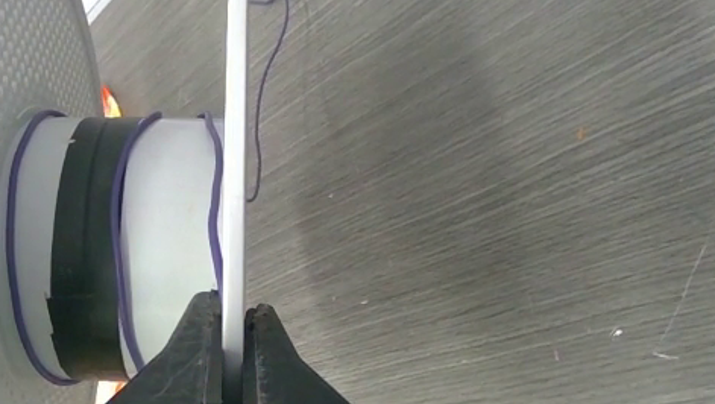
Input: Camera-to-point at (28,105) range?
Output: It's about 161mm away.
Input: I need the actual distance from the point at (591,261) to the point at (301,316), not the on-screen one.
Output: About 167mm, straight-line.
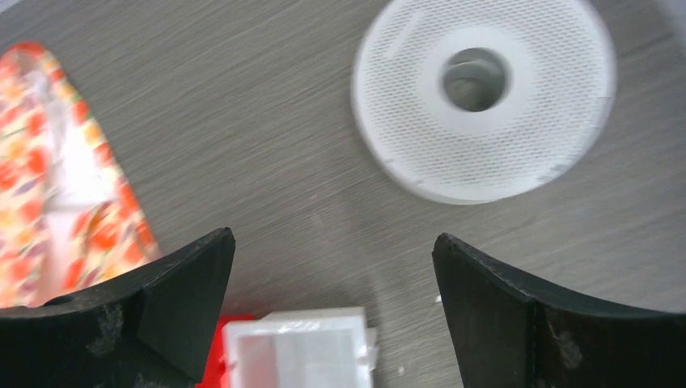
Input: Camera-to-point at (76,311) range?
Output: It's about 65mm away.
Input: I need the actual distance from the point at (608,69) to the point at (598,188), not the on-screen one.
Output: About 111mm, straight-line.
